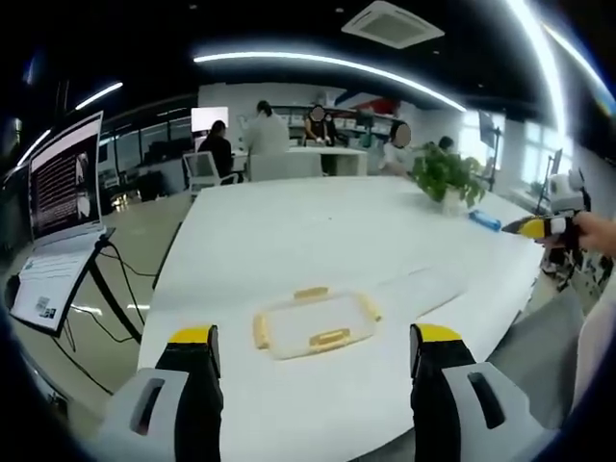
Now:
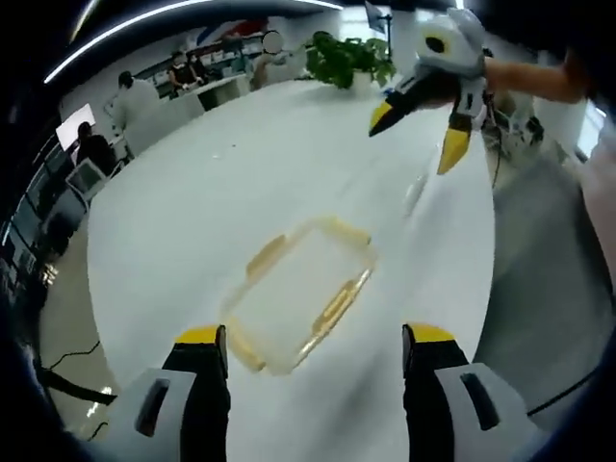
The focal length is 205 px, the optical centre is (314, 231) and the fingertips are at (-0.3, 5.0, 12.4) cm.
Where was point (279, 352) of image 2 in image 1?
[281, 346]
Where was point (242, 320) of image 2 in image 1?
[271, 317]
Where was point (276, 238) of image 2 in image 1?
[322, 287]
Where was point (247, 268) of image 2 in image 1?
[295, 294]
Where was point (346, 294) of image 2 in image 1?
[342, 335]
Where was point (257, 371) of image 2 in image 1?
[260, 348]
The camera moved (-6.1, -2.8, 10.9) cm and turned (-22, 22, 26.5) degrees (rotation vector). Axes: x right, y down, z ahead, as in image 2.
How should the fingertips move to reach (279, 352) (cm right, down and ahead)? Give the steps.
Same point in image 1: (281, 346)
Lens distortion: large, but it has little effect on this depth
Corrected for the turn = (281, 346) rotated by (22, -22, -26.5) degrees = (242, 284)
Parallax in y = 284 − 352 = -68 px
Pixels from centre = 284 − 231 = 53 px
Depth = (focal length × move down − pixels from centre × move ahead) / parallax = (205 × (-2.8) − 53 × 10.9) / (-68) = (-574 − 577.7) / (-68) = -1151.7 / (-68) = 16.9 cm
Right of the camera ≈ -3.3 cm
Down from the camera ≈ 11.6 cm
Offset = (right, down, depth) − fingertips = (-3.3, 11.6, 16.9) − (-0.3, 5.0, 12.4) = (-3.0, 6.6, 4.5) cm
Between the fingers? no
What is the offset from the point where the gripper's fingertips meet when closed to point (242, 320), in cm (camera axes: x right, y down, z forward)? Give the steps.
Same point in image 1: (271, 317)
Lens distortion: large, but it has little effect on this depth
Corrected for the turn = (271, 317) rotated by (22, -22, -26.5) degrees = (218, 269)
Parallax in y = 269 − 320 = -51 px
Pixels from centre = 269 − 231 = 38 px
Depth = (focal length × move down − pixels from centre × move ahead) / parallax = (205 × (-2.8) − 38 × 10.9) / (-51) = (-574 − 414.2) / (-51) = -988.2 / (-51) = 19.4 cm
Right of the camera ≈ -7.7 cm
Down from the camera ≈ 9.4 cm
Offset = (right, down, depth) − fingertips = (-7.7, 9.4, 19.4) − (-0.3, 5.0, 12.4) = (-7.4, 4.4, 7.0) cm
Between the fingers? no
